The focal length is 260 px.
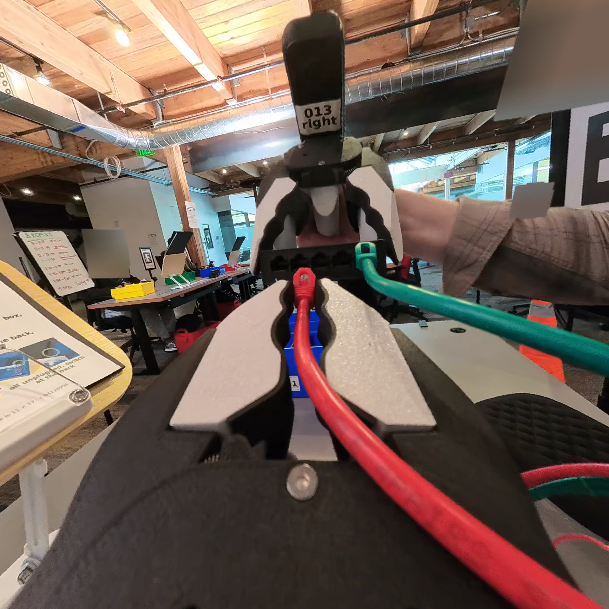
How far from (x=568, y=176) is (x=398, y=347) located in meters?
0.683

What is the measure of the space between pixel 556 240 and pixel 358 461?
340 mm

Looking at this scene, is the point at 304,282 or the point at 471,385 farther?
the point at 471,385

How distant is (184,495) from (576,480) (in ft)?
0.681

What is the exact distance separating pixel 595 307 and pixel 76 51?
5.571 m

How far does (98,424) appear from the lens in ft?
5.686

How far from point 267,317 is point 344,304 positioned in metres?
0.032

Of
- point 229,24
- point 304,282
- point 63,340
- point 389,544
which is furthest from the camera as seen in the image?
point 229,24

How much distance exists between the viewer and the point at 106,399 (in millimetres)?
234

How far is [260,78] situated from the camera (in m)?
3.573

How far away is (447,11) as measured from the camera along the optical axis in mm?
2441

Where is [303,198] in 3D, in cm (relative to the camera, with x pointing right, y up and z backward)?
(-0.1, 9.4, -22.7)

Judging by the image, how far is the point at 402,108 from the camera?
3.587 meters

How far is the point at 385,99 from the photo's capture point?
3578mm

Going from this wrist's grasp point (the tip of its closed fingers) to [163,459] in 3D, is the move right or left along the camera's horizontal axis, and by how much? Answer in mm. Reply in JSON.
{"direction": "left", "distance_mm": 31}

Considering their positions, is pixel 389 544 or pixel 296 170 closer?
pixel 389 544

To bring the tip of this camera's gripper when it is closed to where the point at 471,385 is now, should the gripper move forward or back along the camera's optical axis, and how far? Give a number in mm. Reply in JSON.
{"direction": "forward", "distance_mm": 280}

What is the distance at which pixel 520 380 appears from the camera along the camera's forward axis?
417mm

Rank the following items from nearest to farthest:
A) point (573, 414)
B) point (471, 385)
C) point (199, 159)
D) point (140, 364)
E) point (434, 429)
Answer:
point (434, 429), point (573, 414), point (471, 385), point (140, 364), point (199, 159)

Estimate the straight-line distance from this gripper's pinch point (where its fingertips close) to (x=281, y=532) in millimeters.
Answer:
111

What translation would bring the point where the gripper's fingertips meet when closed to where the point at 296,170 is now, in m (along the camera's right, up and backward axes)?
(-0.008, 0.109, -0.085)

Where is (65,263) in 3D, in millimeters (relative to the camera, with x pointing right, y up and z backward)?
(-1228, 213, -1312)

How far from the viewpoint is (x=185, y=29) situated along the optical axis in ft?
8.504

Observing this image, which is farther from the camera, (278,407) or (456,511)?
(278,407)

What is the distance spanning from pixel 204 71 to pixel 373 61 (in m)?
2.182

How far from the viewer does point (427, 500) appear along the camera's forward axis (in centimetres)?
4.6

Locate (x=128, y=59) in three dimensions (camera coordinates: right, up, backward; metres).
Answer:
(-2.162, 3.017, -3.141)
